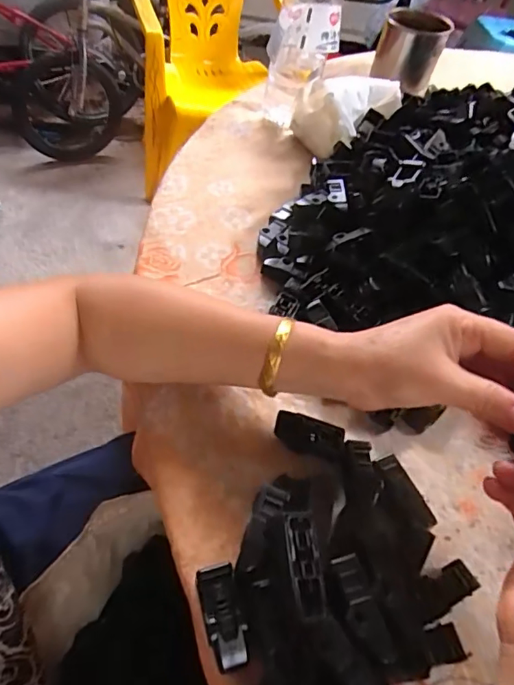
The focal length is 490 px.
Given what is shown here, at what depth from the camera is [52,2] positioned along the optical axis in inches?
57.01

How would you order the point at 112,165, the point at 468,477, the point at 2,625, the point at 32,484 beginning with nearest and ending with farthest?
the point at 2,625
the point at 468,477
the point at 32,484
the point at 112,165

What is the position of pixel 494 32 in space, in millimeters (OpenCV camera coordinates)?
(797, -1042, 1609)

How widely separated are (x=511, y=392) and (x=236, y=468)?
0.181 meters

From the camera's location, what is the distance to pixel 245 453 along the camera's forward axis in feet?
1.208

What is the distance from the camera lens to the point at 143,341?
1.131 ft

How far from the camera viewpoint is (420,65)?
67.6 cm

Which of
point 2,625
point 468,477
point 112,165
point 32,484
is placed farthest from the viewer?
point 112,165

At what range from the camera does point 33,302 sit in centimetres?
32.5

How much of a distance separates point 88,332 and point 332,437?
19.0cm

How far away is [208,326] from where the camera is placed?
33.7 centimetres

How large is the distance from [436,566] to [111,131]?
5.599ft

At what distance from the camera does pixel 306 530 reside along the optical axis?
0.952ft

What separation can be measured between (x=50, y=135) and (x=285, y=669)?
1784 millimetres

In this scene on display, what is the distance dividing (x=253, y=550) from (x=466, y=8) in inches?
104.63

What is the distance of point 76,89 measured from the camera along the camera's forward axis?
4.573ft

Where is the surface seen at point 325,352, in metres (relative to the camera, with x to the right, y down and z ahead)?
(0.041, 0.005, 0.312)

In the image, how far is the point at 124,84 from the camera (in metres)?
1.761

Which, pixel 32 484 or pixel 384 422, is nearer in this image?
pixel 384 422

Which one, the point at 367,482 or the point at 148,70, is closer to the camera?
the point at 367,482

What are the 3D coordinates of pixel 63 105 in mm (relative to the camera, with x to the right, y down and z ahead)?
(-673, -823, 1551)

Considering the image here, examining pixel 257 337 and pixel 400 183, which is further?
pixel 400 183

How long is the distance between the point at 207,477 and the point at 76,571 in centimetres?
23.2
